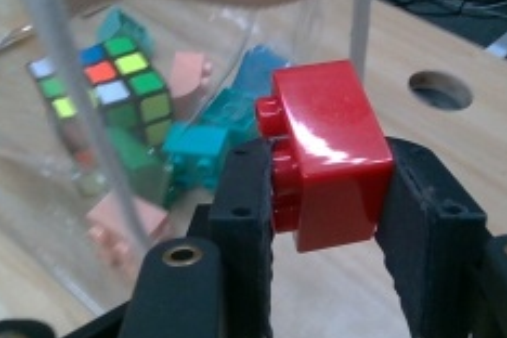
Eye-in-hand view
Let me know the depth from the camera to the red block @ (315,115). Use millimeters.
101
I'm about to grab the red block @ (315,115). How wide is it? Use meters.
0.023
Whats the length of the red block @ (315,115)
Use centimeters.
4.3
